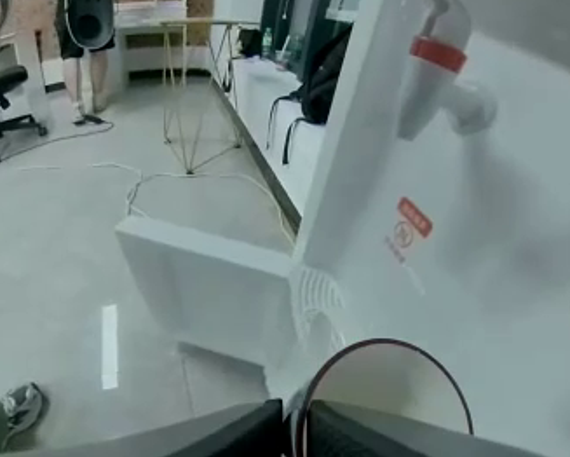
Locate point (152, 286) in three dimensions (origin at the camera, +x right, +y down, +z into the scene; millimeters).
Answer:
(-252, 105, 462)

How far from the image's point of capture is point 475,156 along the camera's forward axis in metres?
0.141

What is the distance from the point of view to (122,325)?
2.186ft

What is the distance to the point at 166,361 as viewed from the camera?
1.999 feet

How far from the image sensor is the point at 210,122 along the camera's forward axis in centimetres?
189.5

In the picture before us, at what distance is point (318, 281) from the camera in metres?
0.300

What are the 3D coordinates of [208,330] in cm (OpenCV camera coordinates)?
(-17.0, 21.9, 53.5)

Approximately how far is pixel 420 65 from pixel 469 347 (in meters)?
0.172

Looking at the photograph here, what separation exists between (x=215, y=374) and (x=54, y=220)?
979 mm

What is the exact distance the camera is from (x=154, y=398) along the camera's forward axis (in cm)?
53.2

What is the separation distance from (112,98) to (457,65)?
3.088 m

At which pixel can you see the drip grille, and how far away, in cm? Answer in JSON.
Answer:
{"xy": [316, 306], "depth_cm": 27.4}

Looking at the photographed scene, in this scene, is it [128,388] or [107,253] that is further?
[107,253]

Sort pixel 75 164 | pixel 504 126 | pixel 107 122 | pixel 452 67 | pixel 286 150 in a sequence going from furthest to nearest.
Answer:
1. pixel 107 122
2. pixel 75 164
3. pixel 286 150
4. pixel 504 126
5. pixel 452 67

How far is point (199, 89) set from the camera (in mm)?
2596

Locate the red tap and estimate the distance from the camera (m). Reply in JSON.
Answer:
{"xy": [440, 56], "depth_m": 0.096}

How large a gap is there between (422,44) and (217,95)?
9.146ft

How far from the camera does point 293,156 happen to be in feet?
3.508

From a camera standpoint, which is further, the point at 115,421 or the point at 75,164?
the point at 75,164
